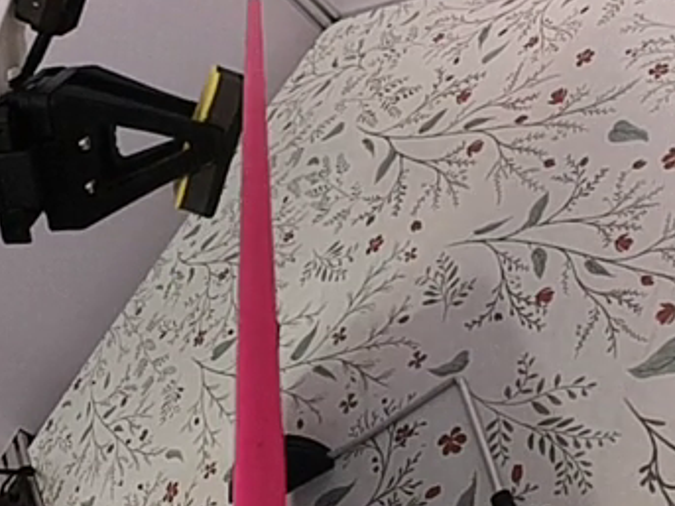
- Of the spot at pixel (307,367) and the spot at pixel (176,264), which is a longer way from the camera?
- The spot at pixel (176,264) sits farther back.
- I want to know how far the spot at pixel (463,497) is from the camera. [cm]
- About 31.9 centimetres.
- How much distance separates the camera from the spot at pixel (498,164)? [cm]
- The spot at pixel (498,164) sits about 46.1 centimetres away.
- Could you tell me how far apart the spot at pixel (239,117) and the spot at pixel (498,164) really are? [cm]
- Roughly 22.1 centimetres in a straight line.
- Tell me how far into the scene the spot at pixel (111,184) sits, measured from the camera. [cm]
- Roughly 29.9 centimetres from the viewpoint.
